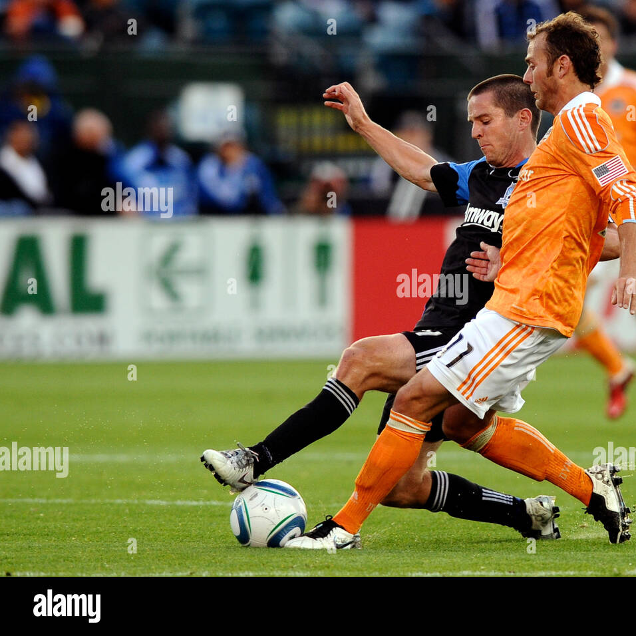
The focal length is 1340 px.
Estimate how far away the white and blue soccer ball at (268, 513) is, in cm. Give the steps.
Edge pixels: (230, 513), (307, 513)
Physical size ≈ 33.5 cm
Size in the image = 307 - 230 = 77 px
Distance = focal length · physical size / size in the image = 1340 · 33.5 / 77 = 583.0 cm
